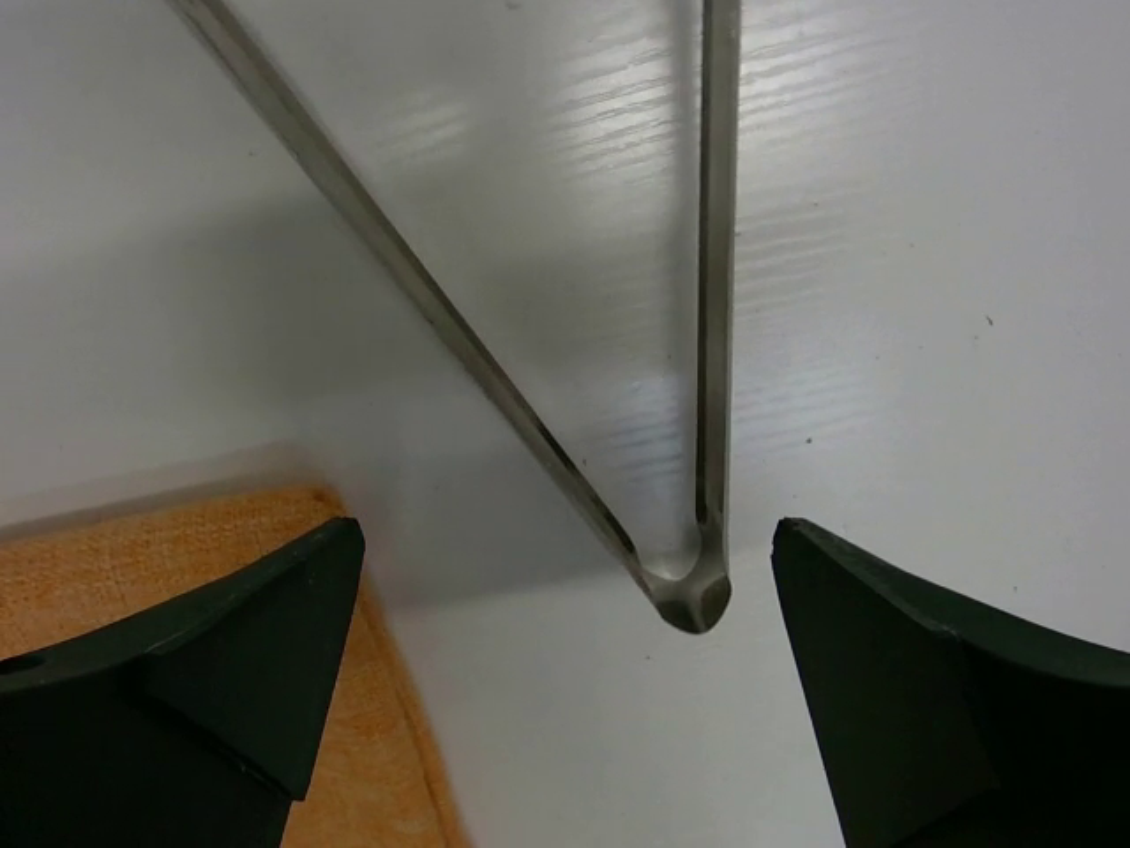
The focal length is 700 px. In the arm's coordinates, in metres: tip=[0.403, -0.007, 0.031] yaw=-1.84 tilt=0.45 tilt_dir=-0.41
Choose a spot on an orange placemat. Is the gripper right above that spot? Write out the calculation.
Orange placemat: pixel (378, 790)
Going straight down, the gripper lands at: (555, 447)
Gap right in the image: about -0.060 m
Gap up in the image: about -0.118 m
Image right, in the arm's axes = (cos(yaw), sin(yaw)) = (cos(-1.84), sin(-1.84)) = (-0.266, -0.964)
Image up, in the arm's axes = (-sin(yaw), cos(yaw)) = (0.964, -0.266)
Move = gap right * image right + gap up * image up = -0.060 * (-0.266, -0.964) + (-0.118) * (0.964, -0.266) = (-0.098, 0.089) m
Target = tip + move = (0.403, -0.007) + (-0.098, 0.089) = (0.305, 0.082) m
Distance to move = sqrt((-0.098)^2 + 0.089^2) = 0.132 m
Lined up (within 0.02 m)? 0.132 >= 0.02, so no
